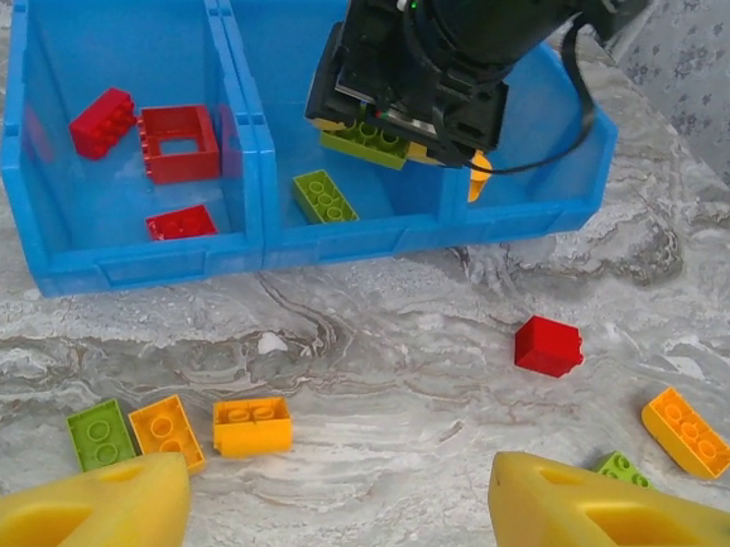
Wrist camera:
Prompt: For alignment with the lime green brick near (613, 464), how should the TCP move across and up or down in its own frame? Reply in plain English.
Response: It's 19.6 cm right and 18.7 cm down in the gripper's frame.

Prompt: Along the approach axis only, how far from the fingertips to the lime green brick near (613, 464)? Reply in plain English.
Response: Estimated 19.6 cm.

